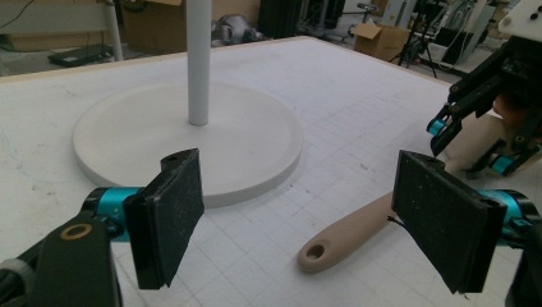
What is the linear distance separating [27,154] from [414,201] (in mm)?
277

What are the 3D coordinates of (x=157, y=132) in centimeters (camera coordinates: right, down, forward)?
(-10.3, -1.9, 25.1)

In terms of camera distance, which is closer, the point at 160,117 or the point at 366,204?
the point at 366,204

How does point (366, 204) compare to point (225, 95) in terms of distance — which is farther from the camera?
point (225, 95)

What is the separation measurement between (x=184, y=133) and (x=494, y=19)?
4.467m

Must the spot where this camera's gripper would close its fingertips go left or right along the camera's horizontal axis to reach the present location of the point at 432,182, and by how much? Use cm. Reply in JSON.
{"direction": "right", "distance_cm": 3.8}

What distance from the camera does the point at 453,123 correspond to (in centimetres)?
26.8

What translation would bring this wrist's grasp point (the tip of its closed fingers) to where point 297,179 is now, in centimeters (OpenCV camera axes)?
(1.3, 1.5, 12.9)

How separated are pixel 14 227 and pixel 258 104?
0.774 feet

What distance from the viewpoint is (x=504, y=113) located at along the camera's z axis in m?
0.262

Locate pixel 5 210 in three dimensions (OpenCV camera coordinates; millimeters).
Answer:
(-171, 37, 178)

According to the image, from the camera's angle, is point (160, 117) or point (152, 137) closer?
point (152, 137)

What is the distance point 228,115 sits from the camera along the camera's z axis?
0.294 metres

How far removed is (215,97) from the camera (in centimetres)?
32.4

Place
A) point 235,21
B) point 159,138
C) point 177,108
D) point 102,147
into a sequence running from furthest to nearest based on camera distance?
point 235,21 > point 177,108 > point 159,138 > point 102,147

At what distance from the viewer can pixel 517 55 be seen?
241mm

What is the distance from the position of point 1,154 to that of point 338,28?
14.189 ft

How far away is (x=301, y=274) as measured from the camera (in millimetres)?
170

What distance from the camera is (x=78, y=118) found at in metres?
0.272

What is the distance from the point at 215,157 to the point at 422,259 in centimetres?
17.2

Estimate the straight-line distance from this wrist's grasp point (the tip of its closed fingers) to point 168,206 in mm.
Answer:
55

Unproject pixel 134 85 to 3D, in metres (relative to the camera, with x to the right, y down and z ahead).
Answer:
(-0.171, -0.086, 0.347)

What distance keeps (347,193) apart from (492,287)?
0.366 feet

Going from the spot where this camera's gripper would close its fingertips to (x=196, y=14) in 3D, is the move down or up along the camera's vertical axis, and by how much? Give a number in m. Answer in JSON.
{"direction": "up", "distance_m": 0.115}

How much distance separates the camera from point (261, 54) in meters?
0.526

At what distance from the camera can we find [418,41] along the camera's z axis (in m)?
3.161

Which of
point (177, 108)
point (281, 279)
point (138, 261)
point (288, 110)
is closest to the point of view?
point (138, 261)
